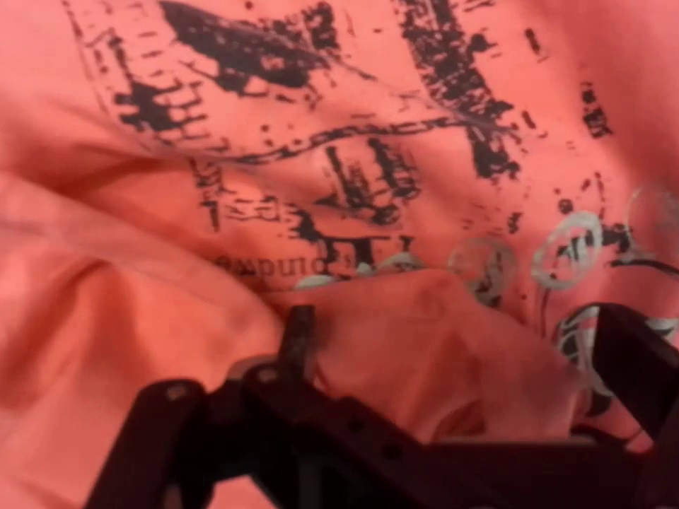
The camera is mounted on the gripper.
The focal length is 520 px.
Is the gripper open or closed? The gripper looks open, with its two jaws spread apart.
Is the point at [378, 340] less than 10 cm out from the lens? no
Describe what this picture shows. A dark robotic gripper is close to a crumpled coral-coloured shirt printed with black graphics and greyish circular designs.
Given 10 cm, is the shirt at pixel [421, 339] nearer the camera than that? no
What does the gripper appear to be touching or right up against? Coral-coloured printed fabric
